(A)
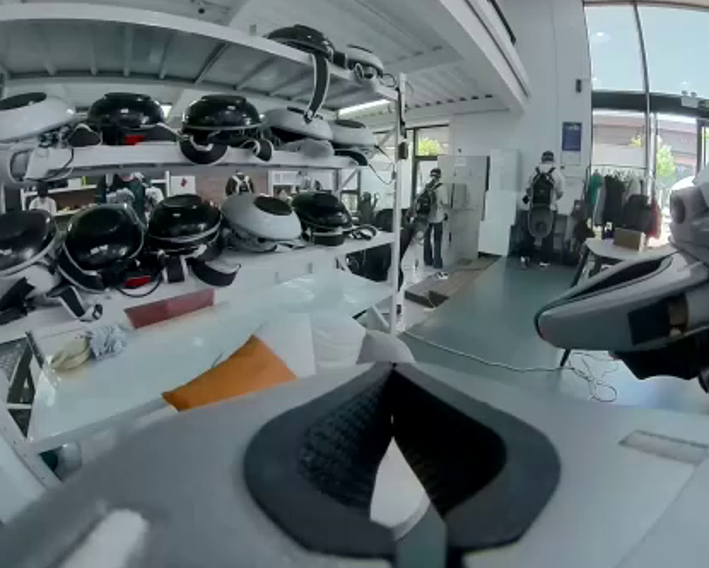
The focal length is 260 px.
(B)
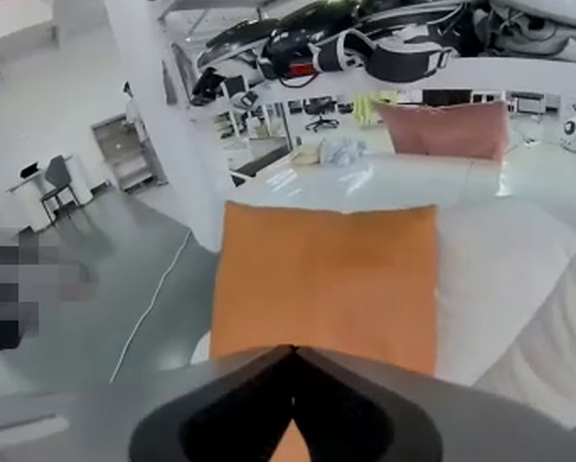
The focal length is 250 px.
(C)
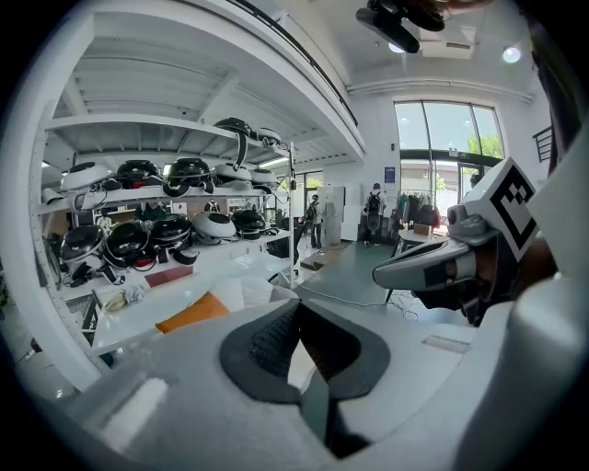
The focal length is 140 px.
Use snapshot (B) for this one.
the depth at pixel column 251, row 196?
3.5 ft
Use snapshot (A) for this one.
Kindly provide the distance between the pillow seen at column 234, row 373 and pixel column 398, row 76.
5.2 ft
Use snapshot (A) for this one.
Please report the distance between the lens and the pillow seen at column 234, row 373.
2.4 ft
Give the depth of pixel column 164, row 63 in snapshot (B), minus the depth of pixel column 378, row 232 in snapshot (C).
-8.0 ft
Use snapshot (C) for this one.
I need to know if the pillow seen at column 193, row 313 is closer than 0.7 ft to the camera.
no
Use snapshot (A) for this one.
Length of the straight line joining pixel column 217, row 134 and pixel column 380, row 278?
5.4 ft
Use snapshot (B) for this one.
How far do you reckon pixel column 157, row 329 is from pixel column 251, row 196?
2.3 ft
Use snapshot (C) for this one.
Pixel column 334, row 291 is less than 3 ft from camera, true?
no
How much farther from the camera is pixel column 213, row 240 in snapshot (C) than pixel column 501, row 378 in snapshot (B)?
2.0 ft
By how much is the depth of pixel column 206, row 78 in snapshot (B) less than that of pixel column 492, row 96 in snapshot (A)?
7.2 ft
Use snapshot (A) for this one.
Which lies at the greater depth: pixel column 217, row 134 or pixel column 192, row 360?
pixel column 192, row 360
